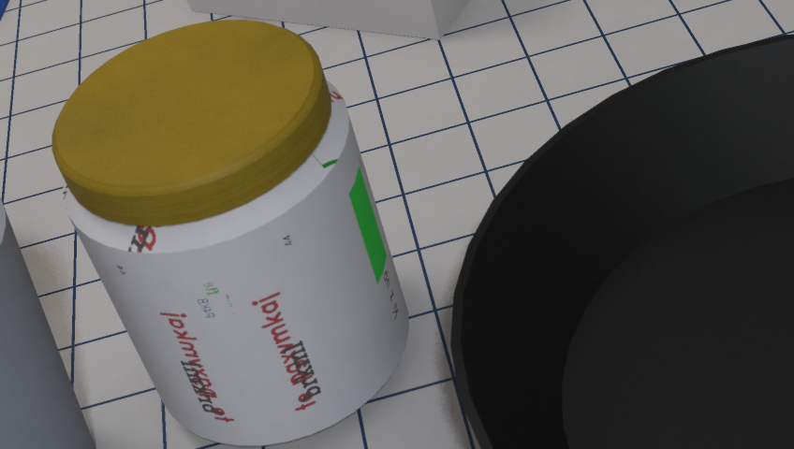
| z offset pixel [414, 194] from pixel [477, 429] (mm) | 149 |
| Euclidean distance pixel [396, 13] to pixel [455, 335] (mm) | 231 |
| depth of the jar seen at [234, 229] (mm) | 373 |
| camera-to-pixel [455, 335] distance (mm) | 393 |
| proximity winner pixel [522, 76] vs pixel [5, 430] | pixel [5, 430] |
| real distance pixel [522, 76] to the jar seen at [234, 229] (mm) | 215 |
